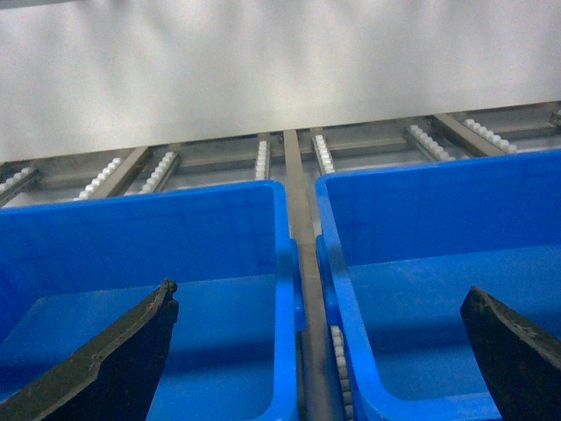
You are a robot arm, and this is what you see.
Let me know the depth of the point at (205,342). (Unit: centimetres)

45.9 cm.

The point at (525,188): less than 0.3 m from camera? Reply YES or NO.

NO.

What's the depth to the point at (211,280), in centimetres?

54.3 cm.

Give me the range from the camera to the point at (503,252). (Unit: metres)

0.536 m.

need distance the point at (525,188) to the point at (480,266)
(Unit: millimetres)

125 mm.

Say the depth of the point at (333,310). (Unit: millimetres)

308 mm.

